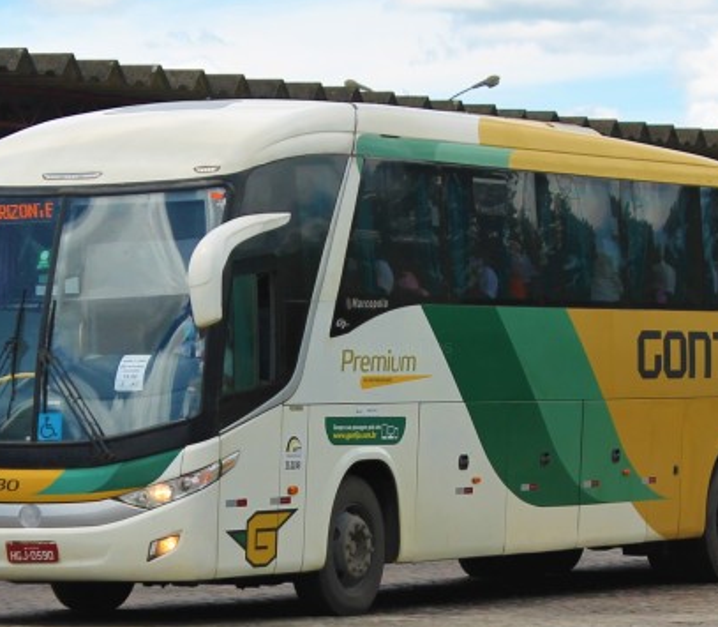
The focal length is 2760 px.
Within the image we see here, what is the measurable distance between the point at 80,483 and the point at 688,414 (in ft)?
24.1

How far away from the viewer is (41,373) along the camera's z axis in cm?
1728

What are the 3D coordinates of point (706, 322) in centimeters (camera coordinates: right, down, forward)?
(291, 7, 2311)

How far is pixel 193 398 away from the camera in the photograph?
17114 millimetres

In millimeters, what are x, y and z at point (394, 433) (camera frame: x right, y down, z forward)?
(244, 828, 19026)

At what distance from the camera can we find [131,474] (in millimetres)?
16989

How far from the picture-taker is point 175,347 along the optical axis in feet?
56.3

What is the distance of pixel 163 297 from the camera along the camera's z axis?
56.5 feet

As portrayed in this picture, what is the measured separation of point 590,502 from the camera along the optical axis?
21.4 metres

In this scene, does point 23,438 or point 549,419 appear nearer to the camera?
point 23,438

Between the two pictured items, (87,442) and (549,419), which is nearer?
(87,442)

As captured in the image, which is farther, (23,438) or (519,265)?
(519,265)

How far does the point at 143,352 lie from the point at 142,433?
0.52 m

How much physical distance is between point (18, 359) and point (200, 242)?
4.75ft

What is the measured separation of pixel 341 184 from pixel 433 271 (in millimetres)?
1300

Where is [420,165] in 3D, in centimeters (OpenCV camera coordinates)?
(44, -105, 1952)

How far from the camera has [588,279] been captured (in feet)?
70.7

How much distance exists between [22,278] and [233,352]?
145 cm

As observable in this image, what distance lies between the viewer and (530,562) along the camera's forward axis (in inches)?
932

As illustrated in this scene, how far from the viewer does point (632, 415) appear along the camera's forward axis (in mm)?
22046

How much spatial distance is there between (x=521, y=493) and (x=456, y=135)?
2.73m
